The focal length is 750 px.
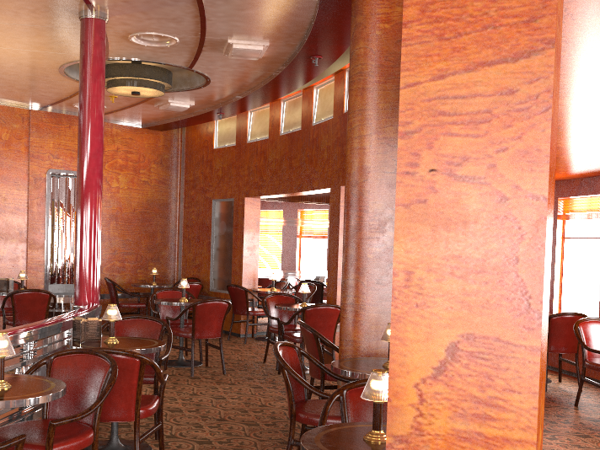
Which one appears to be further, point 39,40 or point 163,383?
point 39,40

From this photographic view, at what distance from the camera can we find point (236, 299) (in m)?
10.3

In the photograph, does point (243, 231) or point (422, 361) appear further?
point (243, 231)

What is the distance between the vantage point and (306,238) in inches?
461

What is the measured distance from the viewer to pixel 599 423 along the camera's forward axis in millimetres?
6226

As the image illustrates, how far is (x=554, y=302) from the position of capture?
900 centimetres

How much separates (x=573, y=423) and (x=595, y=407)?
82 cm

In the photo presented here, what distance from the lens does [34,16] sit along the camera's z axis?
6.18 metres

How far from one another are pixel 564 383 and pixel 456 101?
7410 millimetres

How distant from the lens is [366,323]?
4.96 metres

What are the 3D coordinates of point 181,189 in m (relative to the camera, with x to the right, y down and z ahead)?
(-1.97, -0.59, 12.40)

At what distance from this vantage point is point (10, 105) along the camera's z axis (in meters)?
10.2

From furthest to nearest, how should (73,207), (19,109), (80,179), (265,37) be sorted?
1. (73,207)
2. (19,109)
3. (265,37)
4. (80,179)

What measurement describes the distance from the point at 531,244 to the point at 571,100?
126 inches

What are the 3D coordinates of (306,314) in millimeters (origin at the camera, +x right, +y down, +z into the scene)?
(63, 905, 7500)

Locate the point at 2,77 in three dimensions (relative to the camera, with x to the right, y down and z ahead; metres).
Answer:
(-3.42, -1.70, 8.58)

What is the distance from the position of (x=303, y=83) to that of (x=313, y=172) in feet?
4.03

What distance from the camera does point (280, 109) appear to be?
10.1 meters

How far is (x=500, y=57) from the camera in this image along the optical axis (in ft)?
4.40

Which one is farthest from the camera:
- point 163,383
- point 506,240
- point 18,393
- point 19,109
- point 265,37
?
point 19,109

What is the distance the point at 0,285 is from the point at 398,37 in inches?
236

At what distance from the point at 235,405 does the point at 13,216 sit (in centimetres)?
547

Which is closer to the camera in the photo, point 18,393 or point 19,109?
point 18,393
